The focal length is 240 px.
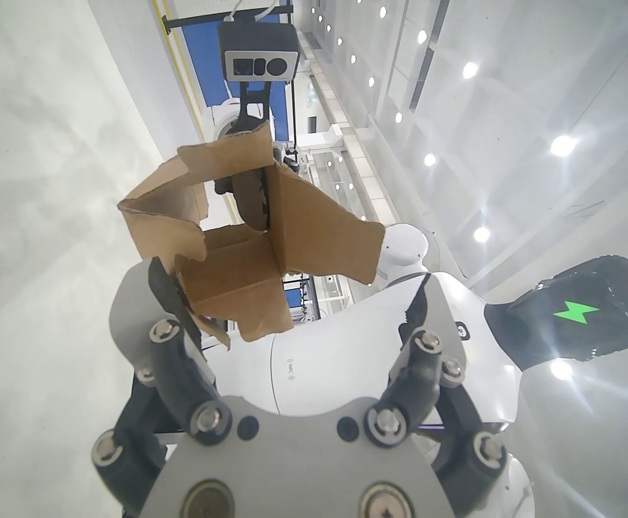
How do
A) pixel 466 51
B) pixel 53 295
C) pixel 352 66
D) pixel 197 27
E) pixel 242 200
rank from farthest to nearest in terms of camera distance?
pixel 352 66
pixel 466 51
pixel 197 27
pixel 53 295
pixel 242 200

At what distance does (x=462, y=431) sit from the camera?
64 millimetres

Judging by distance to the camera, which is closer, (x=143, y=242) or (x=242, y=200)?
(x=143, y=242)

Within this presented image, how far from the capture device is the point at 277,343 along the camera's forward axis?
49.6cm

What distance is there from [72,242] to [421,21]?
6.058 m

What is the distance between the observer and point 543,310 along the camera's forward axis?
40.0 cm

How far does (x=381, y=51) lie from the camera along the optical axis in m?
4.874

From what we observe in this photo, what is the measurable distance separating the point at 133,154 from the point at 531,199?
4.626 metres

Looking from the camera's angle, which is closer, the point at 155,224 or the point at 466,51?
the point at 155,224

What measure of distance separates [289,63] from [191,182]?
0.162 metres

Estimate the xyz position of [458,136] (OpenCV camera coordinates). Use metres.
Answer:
(2.784, -2.227, 3.966)

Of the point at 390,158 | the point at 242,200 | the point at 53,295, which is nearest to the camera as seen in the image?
the point at 242,200

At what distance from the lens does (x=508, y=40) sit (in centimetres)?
277.5

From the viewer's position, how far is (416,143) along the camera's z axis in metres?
4.782

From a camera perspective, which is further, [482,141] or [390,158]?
[390,158]

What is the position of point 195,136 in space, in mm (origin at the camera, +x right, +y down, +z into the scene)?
(-1233, -1494, 2697)

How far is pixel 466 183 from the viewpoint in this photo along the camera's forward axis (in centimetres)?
389.6

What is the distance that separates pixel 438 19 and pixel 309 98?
375.4 centimetres

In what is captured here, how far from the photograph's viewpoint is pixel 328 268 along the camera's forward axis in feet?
0.440

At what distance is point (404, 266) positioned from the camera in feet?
1.793

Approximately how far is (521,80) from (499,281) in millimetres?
2967

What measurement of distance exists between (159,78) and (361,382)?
8.689 feet

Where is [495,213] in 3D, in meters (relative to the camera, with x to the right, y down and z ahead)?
(3.187, -0.811, 3.678)
